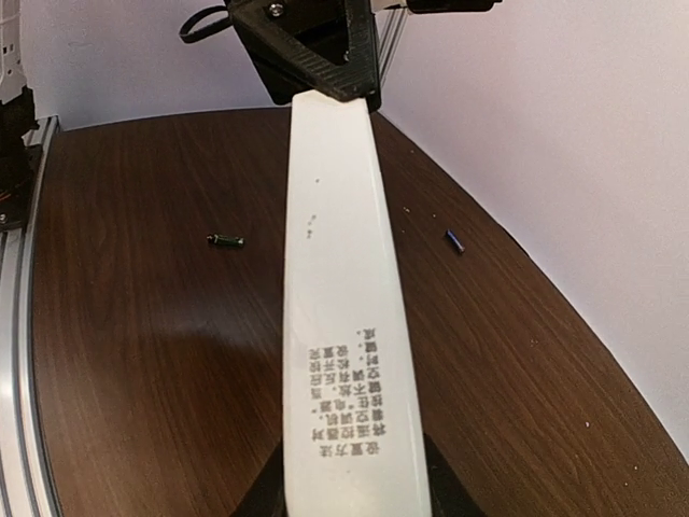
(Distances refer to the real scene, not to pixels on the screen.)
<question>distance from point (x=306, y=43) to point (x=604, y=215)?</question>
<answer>Approximately 0.523 m.</answer>
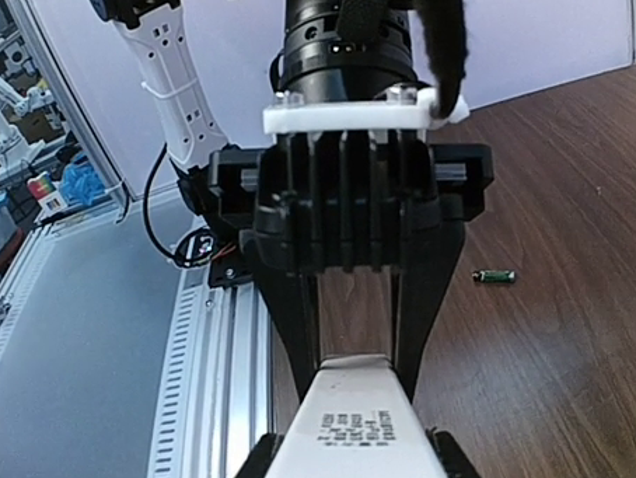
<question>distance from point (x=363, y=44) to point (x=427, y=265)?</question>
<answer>Approximately 0.085 m.</answer>
